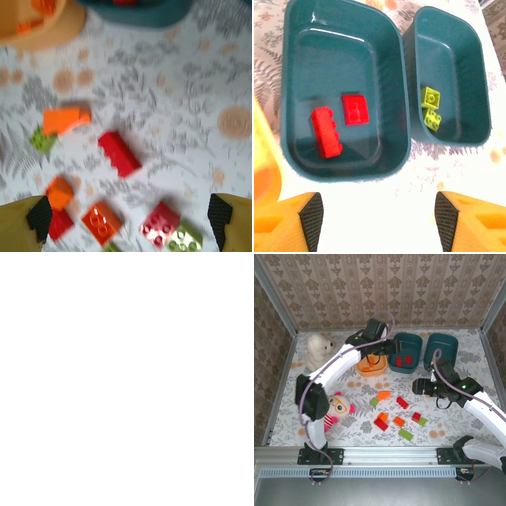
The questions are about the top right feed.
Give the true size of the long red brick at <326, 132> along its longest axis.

65 mm

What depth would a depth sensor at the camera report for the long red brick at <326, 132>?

264 mm

